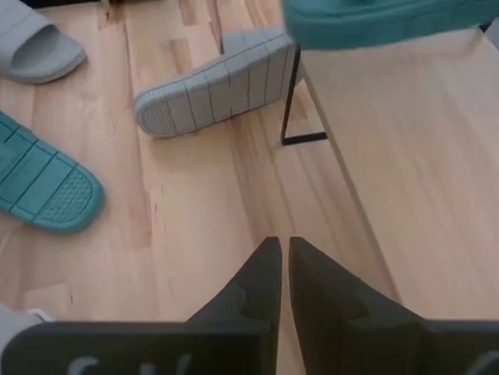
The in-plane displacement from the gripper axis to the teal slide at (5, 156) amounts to 29 cm to the left and 4 cm down.
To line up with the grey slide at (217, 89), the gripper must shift left.
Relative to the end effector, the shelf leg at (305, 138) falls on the right.
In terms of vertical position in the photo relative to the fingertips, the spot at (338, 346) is further down.
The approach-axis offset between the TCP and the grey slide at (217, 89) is 32 cm.
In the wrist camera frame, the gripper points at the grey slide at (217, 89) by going up.
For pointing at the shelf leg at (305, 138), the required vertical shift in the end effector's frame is down.
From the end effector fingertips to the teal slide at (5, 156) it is 39 cm.
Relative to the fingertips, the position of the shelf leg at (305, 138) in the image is higher.
